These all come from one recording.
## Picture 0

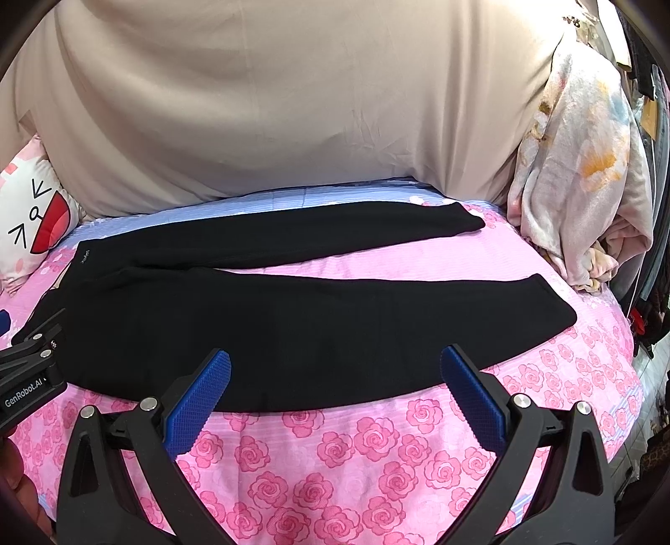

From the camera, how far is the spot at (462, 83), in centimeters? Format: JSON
{"answer_cm": 39.3}
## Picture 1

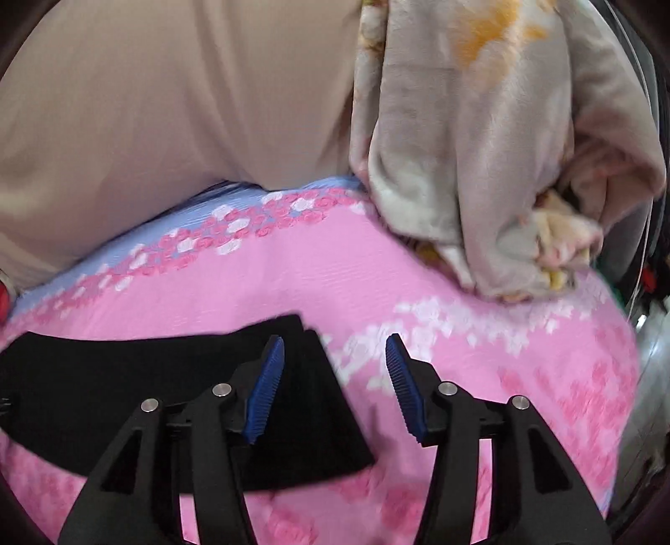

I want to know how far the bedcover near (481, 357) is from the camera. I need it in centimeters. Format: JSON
{"answer_cm": 18.2}
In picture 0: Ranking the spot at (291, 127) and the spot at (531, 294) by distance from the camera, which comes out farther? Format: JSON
{"answer": "spot at (291, 127)"}
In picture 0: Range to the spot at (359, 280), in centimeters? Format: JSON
{"answer_cm": 34.0}
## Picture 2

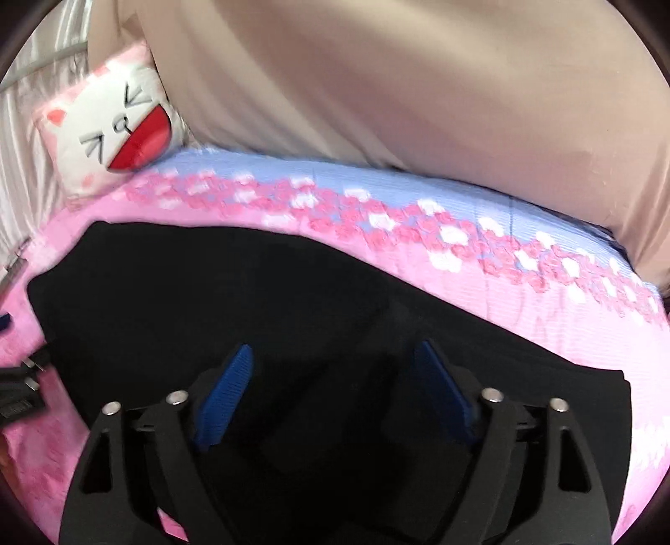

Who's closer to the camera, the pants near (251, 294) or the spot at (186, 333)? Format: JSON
{"answer": "spot at (186, 333)"}
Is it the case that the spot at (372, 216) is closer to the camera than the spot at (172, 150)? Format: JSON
{"answer": true}
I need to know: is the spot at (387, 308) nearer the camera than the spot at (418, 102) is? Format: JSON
{"answer": true}
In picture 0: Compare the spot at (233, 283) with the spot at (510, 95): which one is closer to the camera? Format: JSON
{"answer": "spot at (233, 283)"}
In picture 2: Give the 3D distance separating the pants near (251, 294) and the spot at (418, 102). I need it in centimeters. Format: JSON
{"answer_cm": 25.2}
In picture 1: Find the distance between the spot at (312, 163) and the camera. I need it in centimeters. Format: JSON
{"answer_cm": 38.4}
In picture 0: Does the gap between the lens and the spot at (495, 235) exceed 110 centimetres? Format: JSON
{"answer": false}
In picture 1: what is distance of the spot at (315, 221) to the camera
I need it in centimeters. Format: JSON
{"answer_cm": 34.6}
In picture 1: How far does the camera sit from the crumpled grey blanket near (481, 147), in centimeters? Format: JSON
{"answer_cm": 19.5}
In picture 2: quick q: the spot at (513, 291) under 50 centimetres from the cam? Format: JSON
{"answer": true}
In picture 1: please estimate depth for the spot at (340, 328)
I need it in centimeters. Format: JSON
{"answer_cm": 21.9}
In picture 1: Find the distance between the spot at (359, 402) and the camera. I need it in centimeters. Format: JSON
{"answer_cm": 15.9}
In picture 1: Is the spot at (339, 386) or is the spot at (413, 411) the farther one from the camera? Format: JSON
{"answer": "spot at (339, 386)"}
